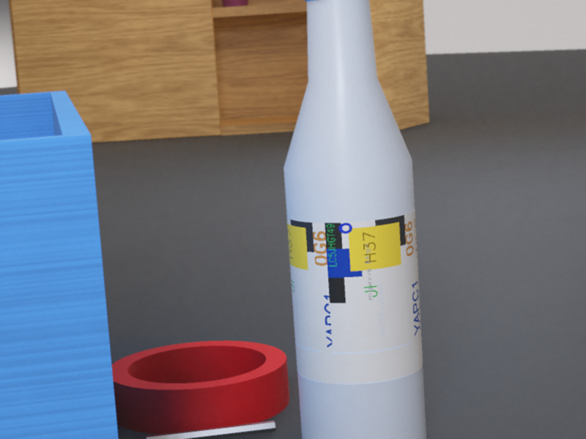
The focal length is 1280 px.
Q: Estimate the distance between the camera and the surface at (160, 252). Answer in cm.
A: 119.3 centimetres.
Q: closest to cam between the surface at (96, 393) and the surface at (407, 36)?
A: The surface at (96, 393).
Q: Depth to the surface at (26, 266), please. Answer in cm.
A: 45.8 centimetres.
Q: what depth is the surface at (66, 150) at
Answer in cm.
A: 45.5 centimetres.
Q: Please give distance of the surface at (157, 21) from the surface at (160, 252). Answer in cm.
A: 127.2 centimetres.
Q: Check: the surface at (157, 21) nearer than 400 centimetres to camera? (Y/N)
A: Y.
